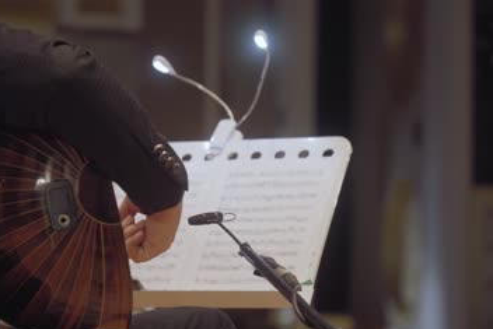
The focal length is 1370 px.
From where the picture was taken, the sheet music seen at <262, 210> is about 2.49 meters away.
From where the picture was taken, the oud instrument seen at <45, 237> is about 2.02 meters away.
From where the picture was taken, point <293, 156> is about 2.52 meters away.
